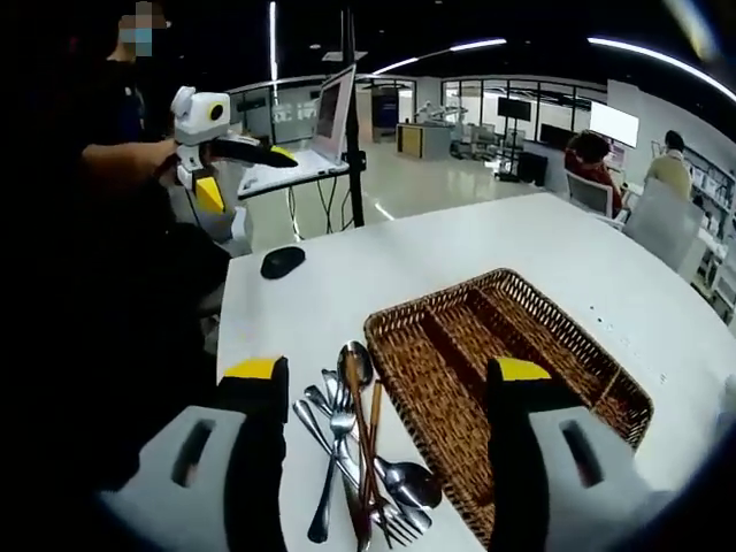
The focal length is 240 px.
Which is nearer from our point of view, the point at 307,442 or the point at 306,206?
the point at 307,442

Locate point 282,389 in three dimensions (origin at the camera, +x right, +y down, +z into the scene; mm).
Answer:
(-40, 54, 83)

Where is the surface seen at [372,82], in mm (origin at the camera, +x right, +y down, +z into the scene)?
(-243, -4704, 5347)

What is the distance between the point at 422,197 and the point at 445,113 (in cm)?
322.4

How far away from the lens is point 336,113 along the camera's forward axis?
0.542 meters

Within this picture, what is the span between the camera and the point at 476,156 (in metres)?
4.994

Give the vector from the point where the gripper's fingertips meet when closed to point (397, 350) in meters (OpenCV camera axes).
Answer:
(0.010, 0.067, 0.175)

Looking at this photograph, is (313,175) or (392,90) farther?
(392,90)

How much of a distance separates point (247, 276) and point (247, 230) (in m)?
0.493

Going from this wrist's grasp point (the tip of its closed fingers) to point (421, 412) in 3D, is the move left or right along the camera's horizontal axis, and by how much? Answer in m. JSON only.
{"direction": "right", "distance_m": 0.033}

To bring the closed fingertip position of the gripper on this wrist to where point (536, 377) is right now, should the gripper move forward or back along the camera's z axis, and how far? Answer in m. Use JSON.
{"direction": "back", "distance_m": 0.056}

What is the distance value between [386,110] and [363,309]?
256.39 inches

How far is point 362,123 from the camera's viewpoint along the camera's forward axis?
18.838 ft

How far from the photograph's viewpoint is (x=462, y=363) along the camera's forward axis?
0.250 meters

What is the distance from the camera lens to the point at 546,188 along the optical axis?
3.440 m

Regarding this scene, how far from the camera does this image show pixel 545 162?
3.275m

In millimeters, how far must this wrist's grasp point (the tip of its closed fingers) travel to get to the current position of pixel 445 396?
167

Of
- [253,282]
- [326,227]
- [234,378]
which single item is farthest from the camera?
[326,227]

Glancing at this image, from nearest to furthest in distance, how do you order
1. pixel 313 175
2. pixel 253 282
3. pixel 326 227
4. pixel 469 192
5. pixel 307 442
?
pixel 307 442, pixel 253 282, pixel 313 175, pixel 326 227, pixel 469 192

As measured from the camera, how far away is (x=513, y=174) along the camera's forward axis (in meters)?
3.951

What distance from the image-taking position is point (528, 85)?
151.17 inches

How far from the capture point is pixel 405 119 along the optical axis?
578.6 cm

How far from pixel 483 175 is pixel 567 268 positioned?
165.04 inches

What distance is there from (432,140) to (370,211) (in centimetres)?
292.2

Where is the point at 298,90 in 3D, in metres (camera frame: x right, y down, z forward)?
(-2.202, -4.444, 5.125)

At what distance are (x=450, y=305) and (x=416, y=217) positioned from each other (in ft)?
1.151

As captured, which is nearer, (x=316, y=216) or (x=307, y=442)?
(x=307, y=442)
